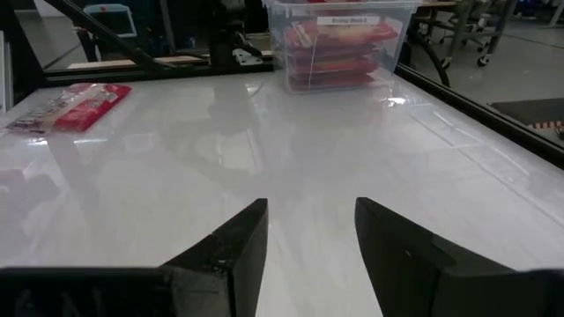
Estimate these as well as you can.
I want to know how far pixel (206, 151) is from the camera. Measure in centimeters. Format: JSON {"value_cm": 35.5}
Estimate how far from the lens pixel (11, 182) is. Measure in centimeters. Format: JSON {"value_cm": 30.3}
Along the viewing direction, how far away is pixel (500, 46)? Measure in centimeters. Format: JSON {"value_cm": 392.4}
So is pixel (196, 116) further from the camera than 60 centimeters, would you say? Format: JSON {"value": false}
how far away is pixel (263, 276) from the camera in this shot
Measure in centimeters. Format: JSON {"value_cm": 21.8}
